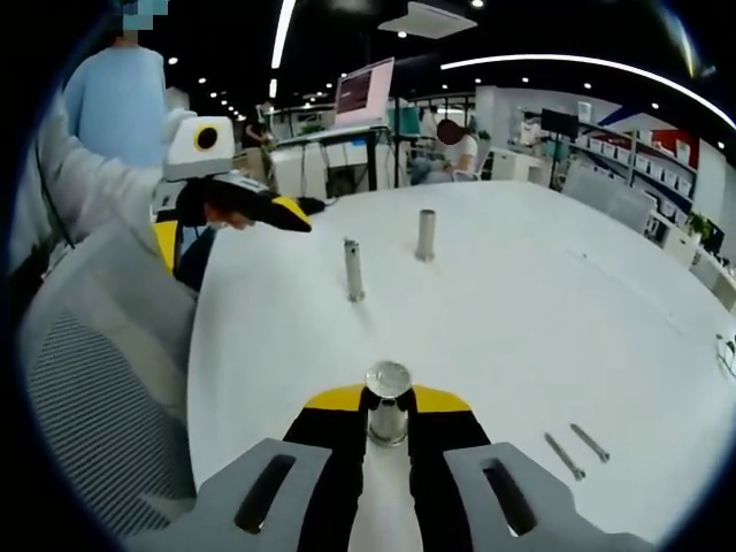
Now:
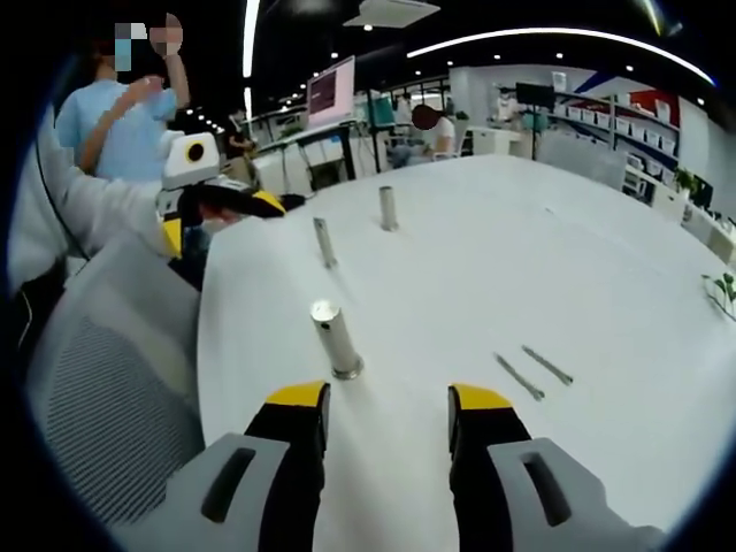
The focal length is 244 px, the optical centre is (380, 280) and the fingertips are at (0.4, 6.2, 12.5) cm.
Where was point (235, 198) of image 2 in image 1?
[249, 201]
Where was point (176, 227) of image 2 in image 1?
[171, 229]
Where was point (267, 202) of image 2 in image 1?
[291, 212]
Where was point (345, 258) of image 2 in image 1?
[373, 288]
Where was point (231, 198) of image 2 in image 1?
[245, 200]
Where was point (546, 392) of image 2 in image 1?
[587, 472]
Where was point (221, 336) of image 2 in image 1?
[219, 355]
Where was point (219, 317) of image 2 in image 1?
[217, 334]
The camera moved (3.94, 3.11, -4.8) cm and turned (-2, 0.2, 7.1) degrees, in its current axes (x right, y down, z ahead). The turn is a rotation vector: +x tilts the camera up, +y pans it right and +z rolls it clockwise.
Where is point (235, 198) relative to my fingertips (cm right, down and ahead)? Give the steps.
Match in image 1: (249, 201)
Lens distortion: too large to triangulate
Estimated depth ~ 23.6 cm
Right of the camera ~ -16.9 cm
Down from the camera ~ -9.6 cm
Offset = (right, down, depth) - fingertips = (-16.9, -9.6, 23.6) - (0.4, 6.2, 12.5) = (-17.3, -15.8, 11.1) cm
If I closed now, would that point be between the fingertips? no
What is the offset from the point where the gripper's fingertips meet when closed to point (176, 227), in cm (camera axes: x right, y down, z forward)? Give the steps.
Match in image 1: (171, 229)
Lens distortion: too large to triangulate
Estimated depth ~ 18.1 cm
Right of the camera ~ -21.0 cm
Down from the camera ~ -5.5 cm
Offset = (right, down, depth) - fingertips = (-21.0, -5.5, 18.1) - (0.4, 6.2, 12.5) = (-21.4, -11.7, 5.6) cm
If I closed now, would that point be between the fingertips? no
